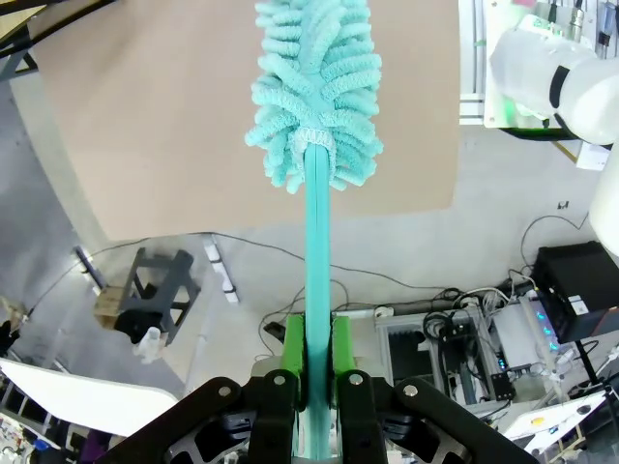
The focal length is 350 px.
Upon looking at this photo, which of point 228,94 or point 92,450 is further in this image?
point 92,450

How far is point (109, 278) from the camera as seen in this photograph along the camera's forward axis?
78.90 inches

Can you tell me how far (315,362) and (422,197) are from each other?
0.428 meters

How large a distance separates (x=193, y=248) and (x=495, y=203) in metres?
1.513

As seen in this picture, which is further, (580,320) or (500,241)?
(500,241)

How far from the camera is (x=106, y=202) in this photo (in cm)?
52.6

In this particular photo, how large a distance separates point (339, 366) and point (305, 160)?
8.0 centimetres

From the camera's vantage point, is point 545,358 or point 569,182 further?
point 545,358

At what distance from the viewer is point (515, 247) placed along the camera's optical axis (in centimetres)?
162.5

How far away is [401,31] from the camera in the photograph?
36.2 cm

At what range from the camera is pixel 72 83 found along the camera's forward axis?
15.56 inches

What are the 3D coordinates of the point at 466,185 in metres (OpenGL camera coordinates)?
(0.664, 0.232, -1.423)

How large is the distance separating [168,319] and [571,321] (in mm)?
1921

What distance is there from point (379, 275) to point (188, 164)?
1.428 m

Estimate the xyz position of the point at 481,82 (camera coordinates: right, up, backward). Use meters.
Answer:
(0.287, 0.268, -0.517)

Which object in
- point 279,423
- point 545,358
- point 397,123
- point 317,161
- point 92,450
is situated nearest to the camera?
point 279,423

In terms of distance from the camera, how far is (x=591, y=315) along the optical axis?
1255 millimetres

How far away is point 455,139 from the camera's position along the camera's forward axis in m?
0.447

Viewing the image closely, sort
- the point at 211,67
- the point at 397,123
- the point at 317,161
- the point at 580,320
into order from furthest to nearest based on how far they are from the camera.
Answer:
the point at 580,320, the point at 397,123, the point at 211,67, the point at 317,161

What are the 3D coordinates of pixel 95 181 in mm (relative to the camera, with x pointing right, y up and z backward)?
(-363, 95, -501)

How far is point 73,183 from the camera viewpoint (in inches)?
60.89

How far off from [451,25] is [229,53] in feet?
0.901

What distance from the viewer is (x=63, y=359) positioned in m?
2.708
